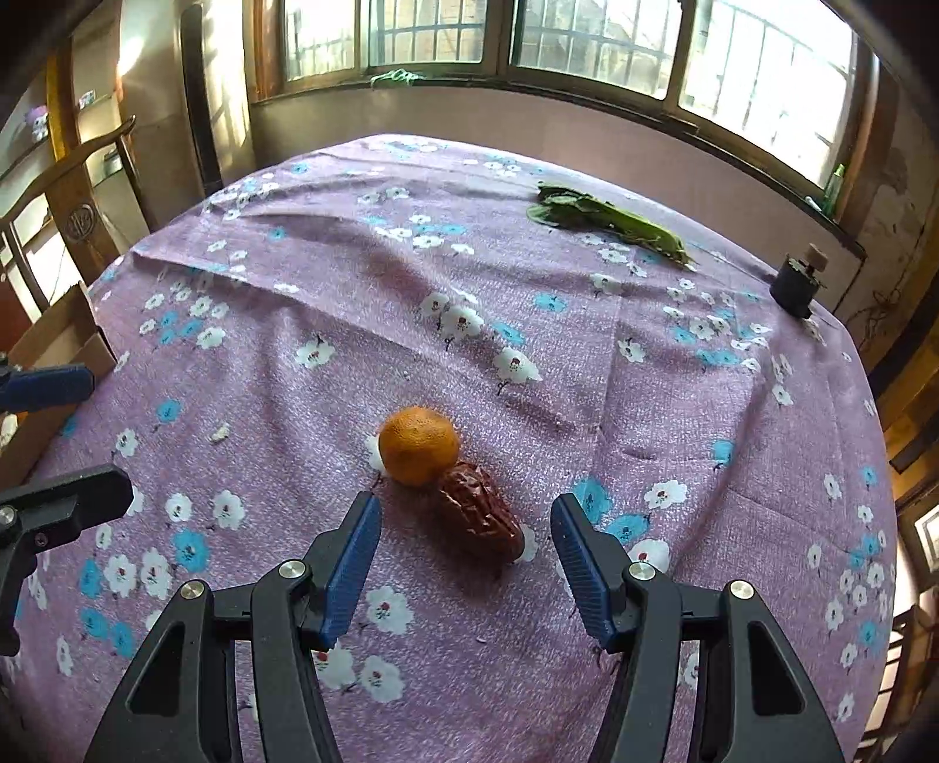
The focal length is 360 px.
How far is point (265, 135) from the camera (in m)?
1.33
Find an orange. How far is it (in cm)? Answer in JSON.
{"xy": [418, 444], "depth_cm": 13.9}
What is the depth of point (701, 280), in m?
0.29
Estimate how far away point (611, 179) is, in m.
0.89
